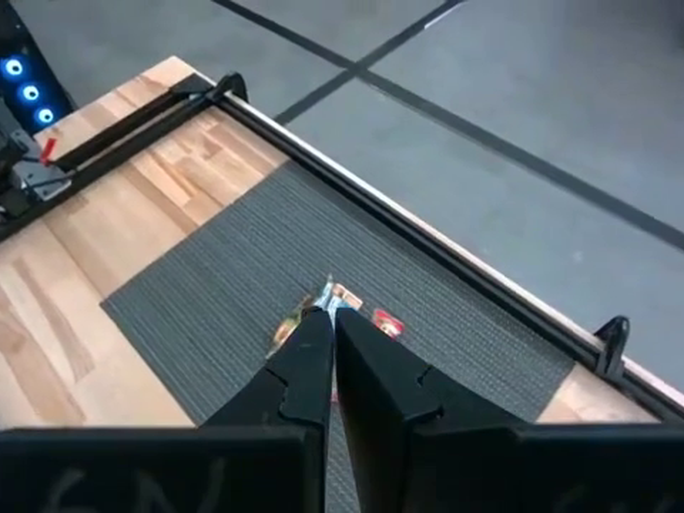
1. What is the distance between the spot at pixel [298, 69] and the spot at pixel [567, 193], measured point to point, in centimetres? Don't use digits.
one hundred thirty-two centimetres
2. Straight-line distance, the spot at pixel [262, 83] to the spot at pixel [317, 100], in centimetres? Don't use digits.
twenty-nine centimetres
3. distance from camera to the spot at pixel [458, 30], in centimetres? Don't use digits.
two hundred forty-two centimetres
4. How far from the spot at pixel [458, 30] is the spot at pixel [681, 389], in centimetres? Don't use digits.
one hundred eighty-eight centimetres
